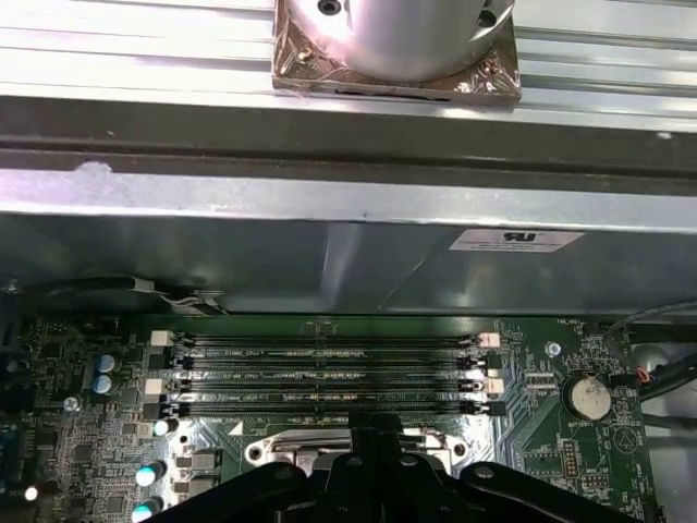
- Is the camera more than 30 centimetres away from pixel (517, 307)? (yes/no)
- No
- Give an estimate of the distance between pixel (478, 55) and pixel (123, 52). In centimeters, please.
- The segment joining pixel (478, 55) and pixel (123, 52) has a length of 22.2 centimetres.
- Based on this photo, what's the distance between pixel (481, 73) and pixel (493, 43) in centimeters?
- Pixel (481, 73) and pixel (493, 43) sit about 2.2 centimetres from each other.
